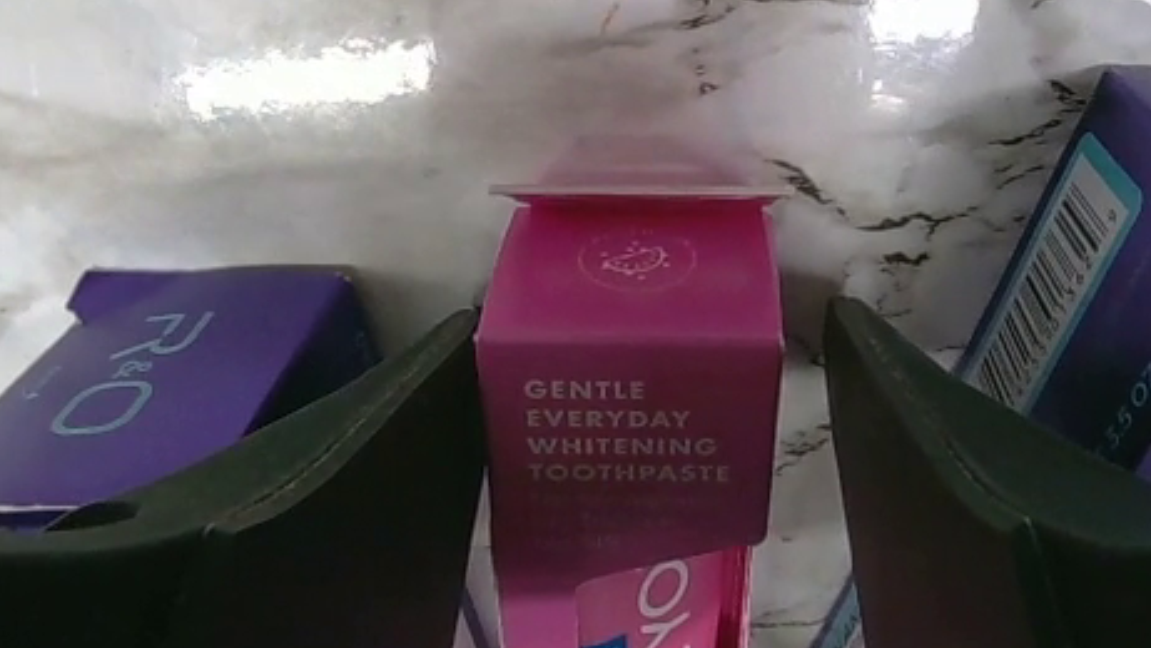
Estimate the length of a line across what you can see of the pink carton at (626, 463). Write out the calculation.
True size ≈ 3.4 cm
Edge pixels: (489, 463), (771, 463)
Size in the image = 771 − 489 = 282 px
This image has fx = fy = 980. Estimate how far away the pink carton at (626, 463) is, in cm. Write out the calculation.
Distance from the camera = focal length × true size ÷ size in the image = 980 × 3.4 ÷ 282 = 11.8 cm
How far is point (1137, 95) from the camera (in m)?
0.12
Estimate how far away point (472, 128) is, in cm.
13.6
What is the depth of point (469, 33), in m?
0.13
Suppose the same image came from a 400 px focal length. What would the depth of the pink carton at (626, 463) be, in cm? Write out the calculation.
Distance from the camera = focal length × true size ÷ size in the image = 400 × 3.4 ÷ 282 = 4.8 cm
